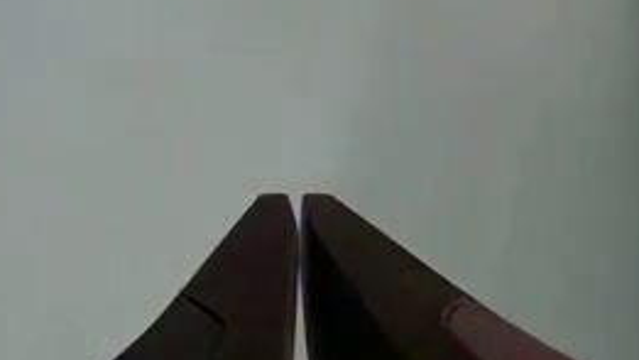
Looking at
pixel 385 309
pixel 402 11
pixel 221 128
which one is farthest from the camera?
pixel 402 11

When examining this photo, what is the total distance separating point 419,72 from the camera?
0.339 m

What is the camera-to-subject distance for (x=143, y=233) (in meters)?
0.257

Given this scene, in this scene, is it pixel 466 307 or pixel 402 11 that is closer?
pixel 466 307

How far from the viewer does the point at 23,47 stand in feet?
0.856

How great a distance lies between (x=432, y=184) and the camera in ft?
1.043

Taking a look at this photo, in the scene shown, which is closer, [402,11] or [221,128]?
[221,128]

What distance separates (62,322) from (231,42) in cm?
12.2

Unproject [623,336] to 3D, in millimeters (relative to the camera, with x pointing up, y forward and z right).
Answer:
(-60, 332, 118)

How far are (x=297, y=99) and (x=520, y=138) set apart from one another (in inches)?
4.10

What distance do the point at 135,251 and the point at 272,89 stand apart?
0.084 meters

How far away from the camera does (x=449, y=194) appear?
320 mm

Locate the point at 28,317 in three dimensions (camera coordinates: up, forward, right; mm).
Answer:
(-40, 231, -85)

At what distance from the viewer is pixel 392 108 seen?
32.4cm

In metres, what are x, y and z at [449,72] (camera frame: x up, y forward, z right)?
(0.047, 0.346, 0.055)

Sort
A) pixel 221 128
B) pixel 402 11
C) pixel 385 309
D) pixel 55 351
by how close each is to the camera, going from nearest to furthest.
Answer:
pixel 385 309 < pixel 55 351 < pixel 221 128 < pixel 402 11

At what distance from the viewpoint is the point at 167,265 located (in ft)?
0.842

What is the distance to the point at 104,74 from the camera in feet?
0.889

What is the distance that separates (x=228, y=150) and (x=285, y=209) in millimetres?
181

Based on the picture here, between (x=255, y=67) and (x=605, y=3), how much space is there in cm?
21.0

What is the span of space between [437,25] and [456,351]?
0.981 ft

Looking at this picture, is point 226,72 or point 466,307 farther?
point 226,72

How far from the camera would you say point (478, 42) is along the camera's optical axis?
1.185 feet
